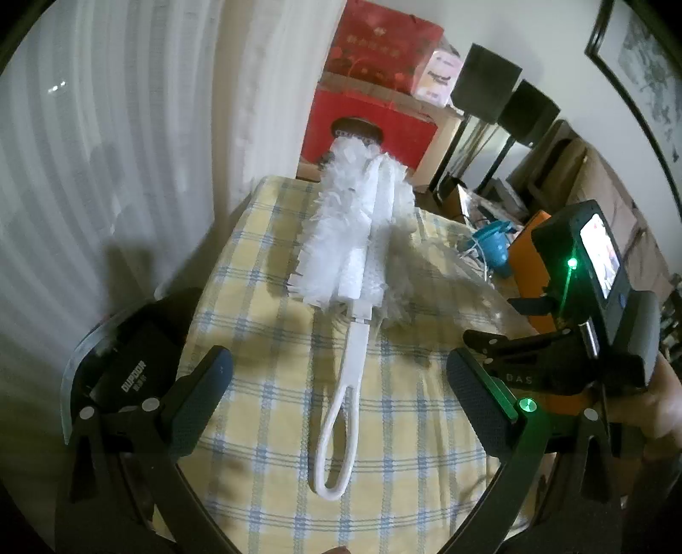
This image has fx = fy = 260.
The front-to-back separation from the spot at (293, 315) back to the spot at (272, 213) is 6.3 centimeters.
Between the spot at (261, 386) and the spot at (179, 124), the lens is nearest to the spot at (261, 386).
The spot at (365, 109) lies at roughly 46.3 centimeters from the camera.
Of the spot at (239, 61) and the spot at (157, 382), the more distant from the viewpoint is the spot at (157, 382).
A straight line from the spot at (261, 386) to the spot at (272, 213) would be 17.6 centimeters long.
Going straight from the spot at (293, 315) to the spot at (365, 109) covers 46.1 centimeters.
